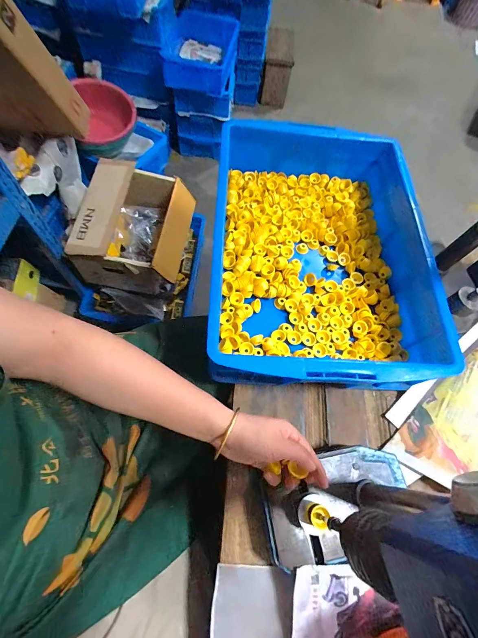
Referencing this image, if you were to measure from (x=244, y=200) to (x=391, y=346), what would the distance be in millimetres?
397

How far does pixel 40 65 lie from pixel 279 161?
502 millimetres

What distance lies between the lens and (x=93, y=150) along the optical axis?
3.020 feet

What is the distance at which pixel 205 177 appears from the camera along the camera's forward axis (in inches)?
52.27

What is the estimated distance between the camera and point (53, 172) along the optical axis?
2.618ft

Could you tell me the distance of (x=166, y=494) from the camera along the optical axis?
1.519 ft

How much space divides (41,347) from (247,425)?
22.2 centimetres

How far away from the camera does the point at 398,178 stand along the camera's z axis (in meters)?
0.581

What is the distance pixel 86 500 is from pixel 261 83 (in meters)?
1.841

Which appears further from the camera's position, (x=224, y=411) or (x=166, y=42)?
(x=166, y=42)

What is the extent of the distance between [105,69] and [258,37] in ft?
2.230

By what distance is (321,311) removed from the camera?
0.540m

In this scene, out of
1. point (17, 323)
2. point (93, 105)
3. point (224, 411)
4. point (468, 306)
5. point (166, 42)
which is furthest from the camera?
point (166, 42)

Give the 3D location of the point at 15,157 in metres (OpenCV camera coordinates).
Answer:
(-0.517, -0.374, 0.708)

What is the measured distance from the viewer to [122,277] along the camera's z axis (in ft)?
2.897

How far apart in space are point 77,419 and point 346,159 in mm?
680

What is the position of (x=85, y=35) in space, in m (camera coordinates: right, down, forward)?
(-0.493, -0.910, 0.983)

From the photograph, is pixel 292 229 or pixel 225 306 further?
pixel 292 229

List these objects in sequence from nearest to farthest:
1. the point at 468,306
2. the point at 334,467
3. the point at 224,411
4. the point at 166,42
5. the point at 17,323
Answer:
the point at 17,323
the point at 224,411
the point at 334,467
the point at 468,306
the point at 166,42

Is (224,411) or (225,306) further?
(225,306)

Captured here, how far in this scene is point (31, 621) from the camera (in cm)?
30.9

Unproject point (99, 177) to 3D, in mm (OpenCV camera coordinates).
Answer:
(-409, -415, 894)

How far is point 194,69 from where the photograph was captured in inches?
41.78
